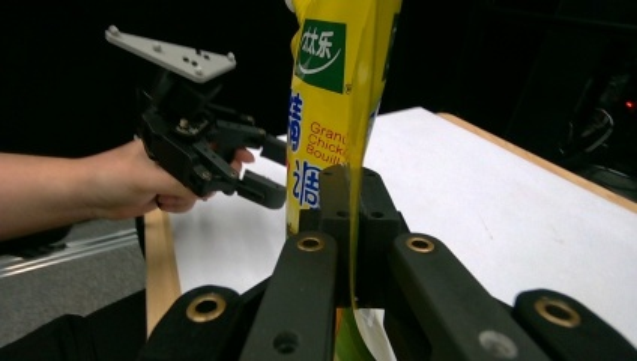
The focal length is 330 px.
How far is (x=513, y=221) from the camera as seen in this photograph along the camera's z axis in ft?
1.238

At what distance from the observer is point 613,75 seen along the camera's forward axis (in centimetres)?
151.1

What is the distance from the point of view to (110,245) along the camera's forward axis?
125.2 cm

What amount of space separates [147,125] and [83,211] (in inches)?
4.74

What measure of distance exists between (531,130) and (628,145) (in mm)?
592

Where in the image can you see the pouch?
(338, 113)

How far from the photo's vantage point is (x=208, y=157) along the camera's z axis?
25.5 centimetres

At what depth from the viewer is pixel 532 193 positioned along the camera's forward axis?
0.423 metres

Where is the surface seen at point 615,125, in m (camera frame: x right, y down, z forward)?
(1.415, -0.260, 1.544)

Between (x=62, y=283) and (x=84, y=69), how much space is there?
918 mm

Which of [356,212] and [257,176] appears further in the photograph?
[257,176]

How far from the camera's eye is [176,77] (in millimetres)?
239

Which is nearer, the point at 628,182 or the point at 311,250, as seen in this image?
the point at 311,250

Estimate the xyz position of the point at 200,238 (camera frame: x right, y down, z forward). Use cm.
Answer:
(-13.1, 6.5, 36.5)

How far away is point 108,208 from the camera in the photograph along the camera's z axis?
11.49 inches

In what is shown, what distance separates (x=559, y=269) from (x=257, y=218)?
1.050ft

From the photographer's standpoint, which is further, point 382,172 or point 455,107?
point 455,107

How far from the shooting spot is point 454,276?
6.1 cm
